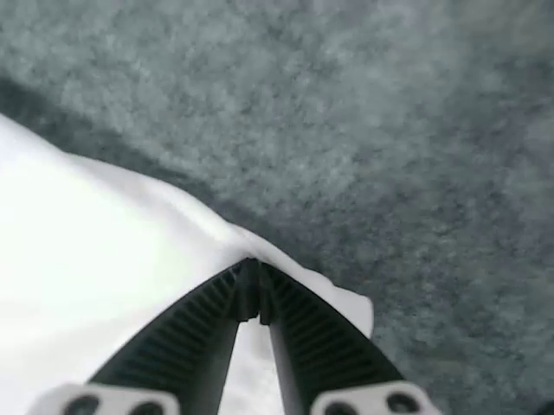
**Question:** In this picture, how far from the camera is point x=234, y=312? [cm] A rough figure will do.
**Answer:** The estimated depth of point x=234, y=312 from the camera is 11 cm.

**Question:** Tell me which of point x=67, y=389 and point x=308, y=202 sits nearer to the lens.
**Answer:** Depth-wise, of point x=67, y=389 and point x=308, y=202, the nearer is point x=67, y=389.

**Question:** Identify the one closer to the camera: point x=447, y=38 or point x=505, y=256.
**Answer:** Of the two, point x=447, y=38 and point x=505, y=256, the one nearest the camera is point x=447, y=38.

**Question:** Straight-line distance, point x=234, y=312 to point x=308, y=202? [cm] A rough figure will do.
**Answer:** A straight line from point x=234, y=312 to point x=308, y=202 would be 4 cm long.

**Question:** From this vantage point, how far off is point x=402, y=171? [cm] A rough figure will do.
**Answer:** Relative to the camera, point x=402, y=171 sits at a depth of 12 cm.

**Question:** What's the camera's distance to point x=286, y=271? [cm] A rough figure will do.
**Answer:** From where the picture was taken, point x=286, y=271 is about 13 cm away.

